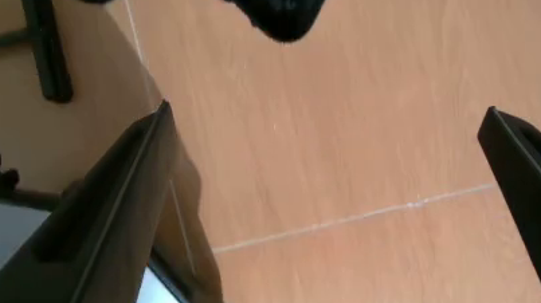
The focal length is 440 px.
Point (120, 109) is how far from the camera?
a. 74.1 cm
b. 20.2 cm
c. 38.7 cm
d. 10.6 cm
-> a
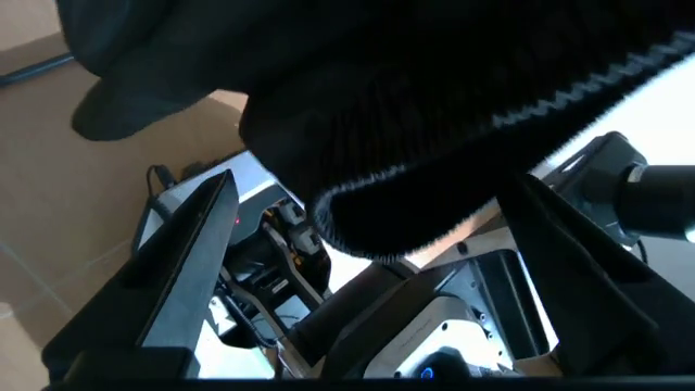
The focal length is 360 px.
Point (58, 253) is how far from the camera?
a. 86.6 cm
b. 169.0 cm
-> a
